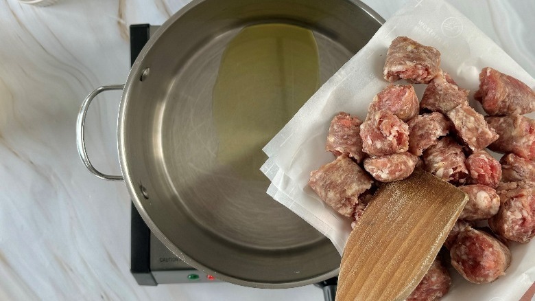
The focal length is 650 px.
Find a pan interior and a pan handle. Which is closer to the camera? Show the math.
Pan interior: pixel (222, 170), depth: about 67.2 cm
Pan handle: pixel (82, 131), depth: about 58.2 cm
Compare the depths: 58.2 < 67.2
Closer to the camera: pan handle
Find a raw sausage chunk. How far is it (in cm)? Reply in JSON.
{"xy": [340, 184], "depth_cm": 50.2}
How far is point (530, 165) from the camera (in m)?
0.500
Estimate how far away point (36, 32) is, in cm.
67.6
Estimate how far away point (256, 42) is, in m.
0.691
